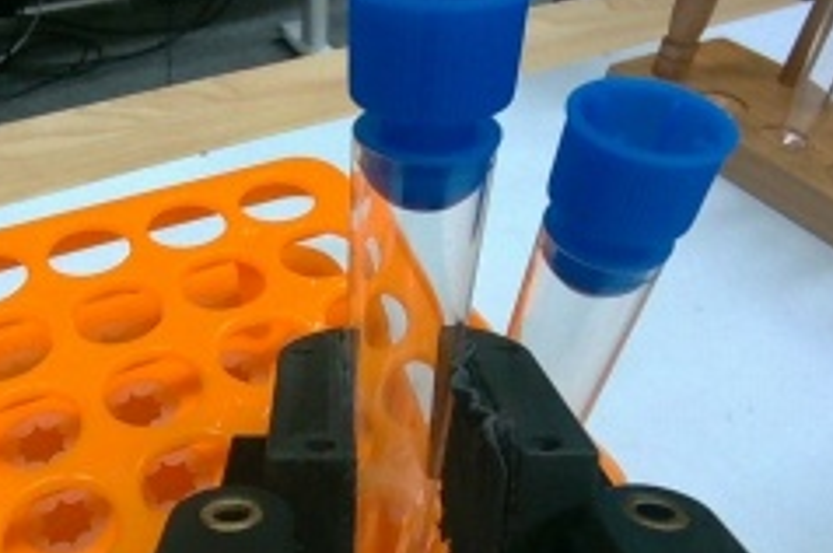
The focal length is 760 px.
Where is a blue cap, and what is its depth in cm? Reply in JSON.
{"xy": [649, 145], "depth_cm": 7.4}
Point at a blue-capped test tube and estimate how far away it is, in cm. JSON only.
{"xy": [442, 5], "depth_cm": 5.3}
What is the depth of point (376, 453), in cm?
8.7
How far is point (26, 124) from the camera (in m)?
0.34
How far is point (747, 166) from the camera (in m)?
0.27
